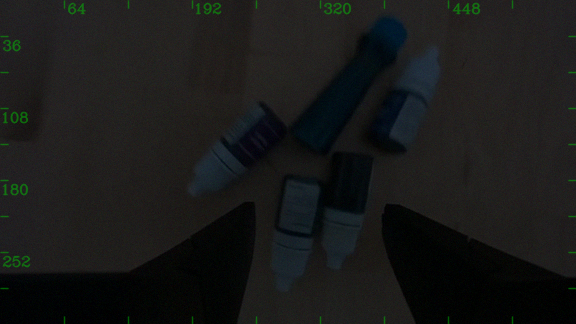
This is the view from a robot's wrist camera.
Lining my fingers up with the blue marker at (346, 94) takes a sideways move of 14 millimeters right.
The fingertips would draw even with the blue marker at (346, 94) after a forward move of 32 millimeters.
